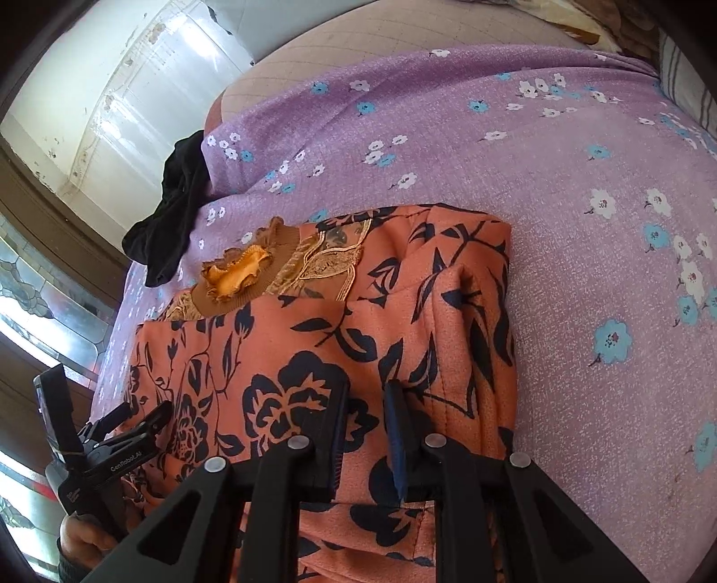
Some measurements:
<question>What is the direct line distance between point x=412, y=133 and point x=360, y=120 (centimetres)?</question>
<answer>It comes to 10.0 centimetres.</answer>
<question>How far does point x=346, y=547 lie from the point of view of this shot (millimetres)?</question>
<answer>Estimated at 82 millimetres.</answer>
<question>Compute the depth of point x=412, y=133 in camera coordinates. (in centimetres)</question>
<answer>Roughly 25.2 centimetres.</answer>
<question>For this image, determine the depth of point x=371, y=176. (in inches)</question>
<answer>Estimated at 9.6 inches.</answer>
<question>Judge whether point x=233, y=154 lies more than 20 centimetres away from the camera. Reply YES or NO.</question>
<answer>YES</answer>
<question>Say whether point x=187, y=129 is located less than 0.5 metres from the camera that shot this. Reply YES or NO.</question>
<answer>NO</answer>
